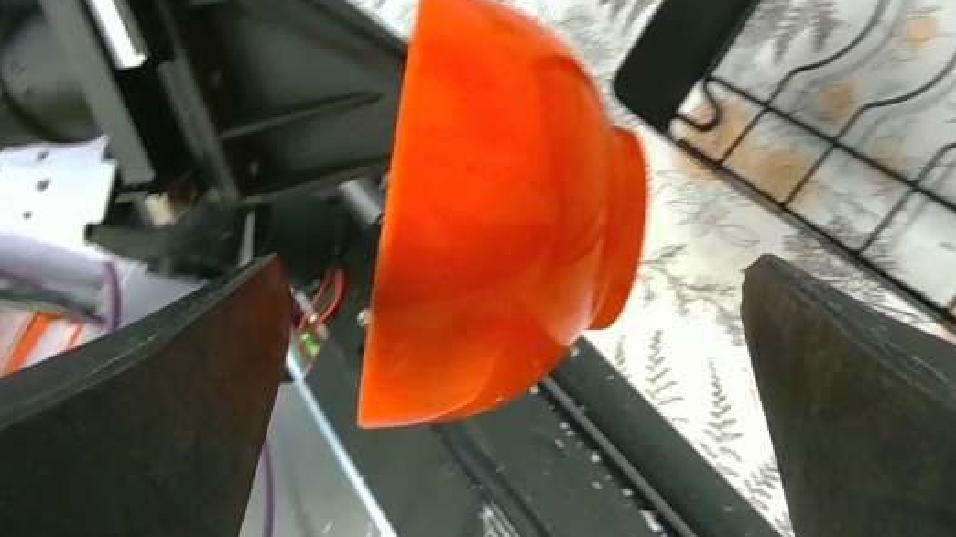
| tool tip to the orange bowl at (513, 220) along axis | 1.1cm |
